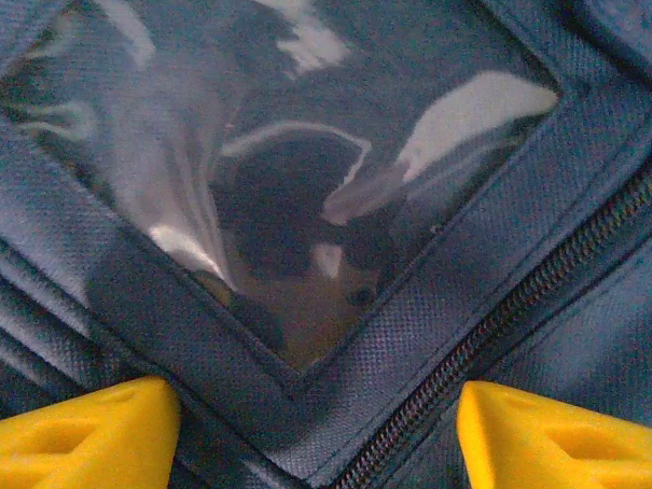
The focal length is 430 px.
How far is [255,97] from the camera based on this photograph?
0.087 m

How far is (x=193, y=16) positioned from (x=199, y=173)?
0.032 m

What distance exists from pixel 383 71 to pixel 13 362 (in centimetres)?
10.1

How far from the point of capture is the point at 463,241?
92 millimetres

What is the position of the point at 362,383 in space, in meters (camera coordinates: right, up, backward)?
(0.008, -0.031, -0.094)

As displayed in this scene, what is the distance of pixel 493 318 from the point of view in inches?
3.72

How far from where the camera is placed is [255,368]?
0.091 metres

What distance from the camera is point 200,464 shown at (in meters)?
0.095

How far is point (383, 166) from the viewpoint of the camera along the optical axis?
0.299ft

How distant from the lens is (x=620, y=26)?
0.085 metres

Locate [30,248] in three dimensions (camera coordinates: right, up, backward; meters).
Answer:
(-0.059, -0.001, -0.083)

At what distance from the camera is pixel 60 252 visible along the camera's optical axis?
0.276ft

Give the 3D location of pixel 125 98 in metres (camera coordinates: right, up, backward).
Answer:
(-0.039, 0.029, -0.082)

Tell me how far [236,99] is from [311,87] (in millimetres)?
16

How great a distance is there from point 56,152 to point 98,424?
5.3 cm

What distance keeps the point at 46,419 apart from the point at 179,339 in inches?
1.05

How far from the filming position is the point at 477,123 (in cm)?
9.1
